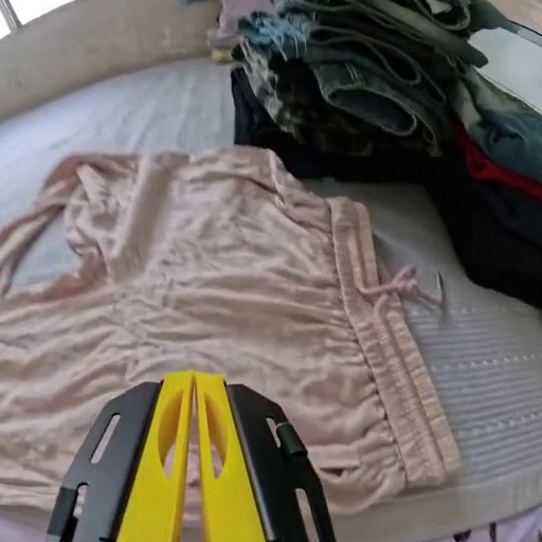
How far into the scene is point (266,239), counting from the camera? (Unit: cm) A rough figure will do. 38
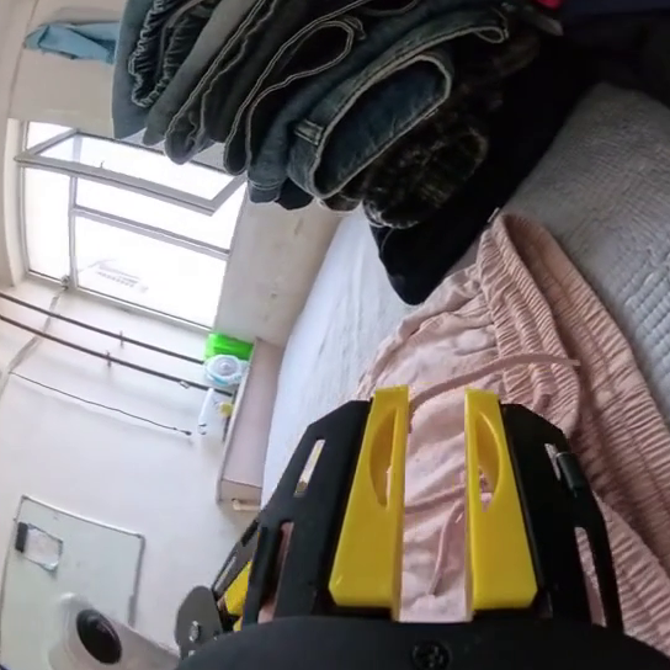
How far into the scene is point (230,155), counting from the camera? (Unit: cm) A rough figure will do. 25
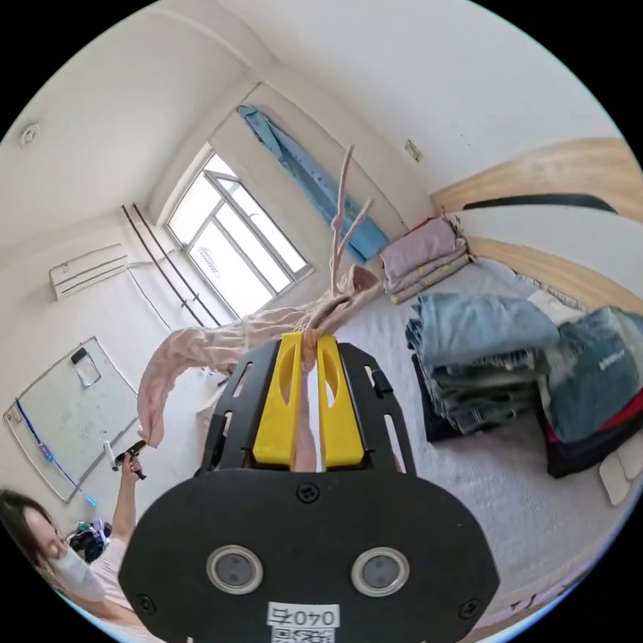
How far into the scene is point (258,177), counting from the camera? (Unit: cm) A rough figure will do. 174
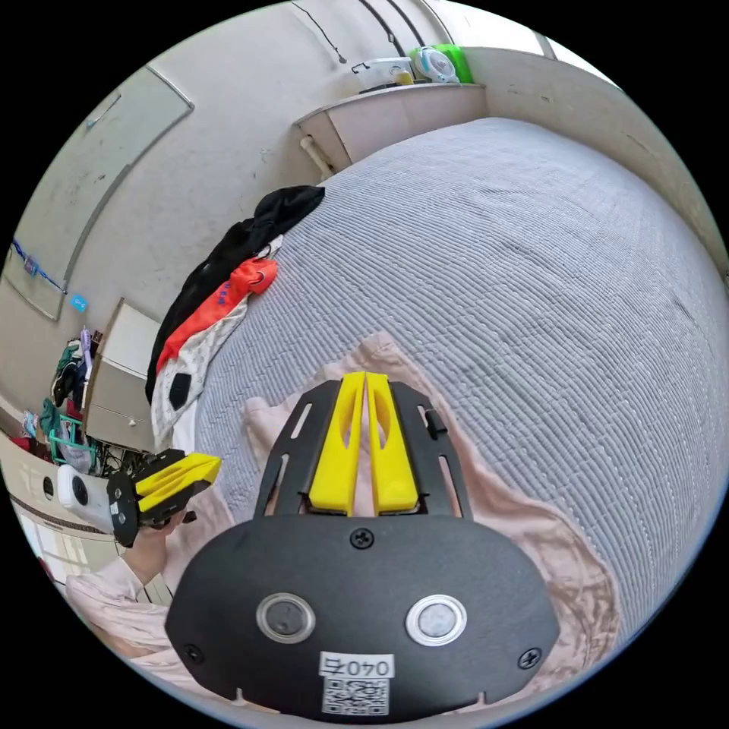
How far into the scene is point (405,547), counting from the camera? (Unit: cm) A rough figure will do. 4
